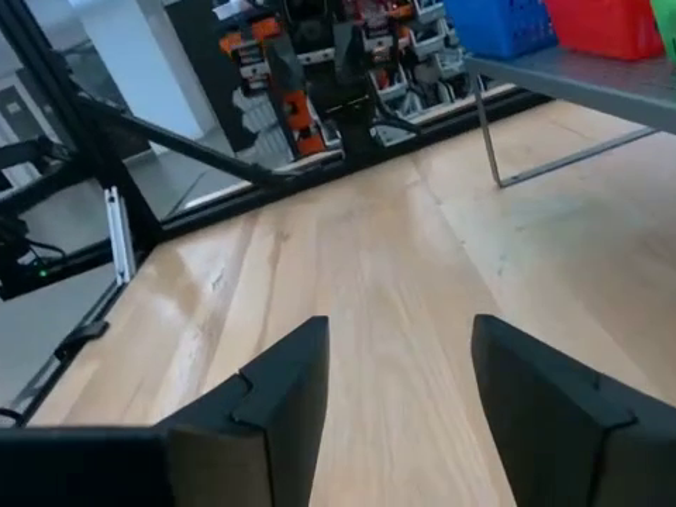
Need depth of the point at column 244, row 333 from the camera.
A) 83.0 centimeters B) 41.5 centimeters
B)
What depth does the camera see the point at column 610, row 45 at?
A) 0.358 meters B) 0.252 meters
B)
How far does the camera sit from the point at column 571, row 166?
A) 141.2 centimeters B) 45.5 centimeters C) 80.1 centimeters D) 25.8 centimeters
B)
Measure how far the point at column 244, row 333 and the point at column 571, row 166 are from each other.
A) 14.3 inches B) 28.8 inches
A)
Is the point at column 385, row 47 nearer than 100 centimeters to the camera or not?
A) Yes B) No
A)
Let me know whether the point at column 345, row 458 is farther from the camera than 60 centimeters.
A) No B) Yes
A)
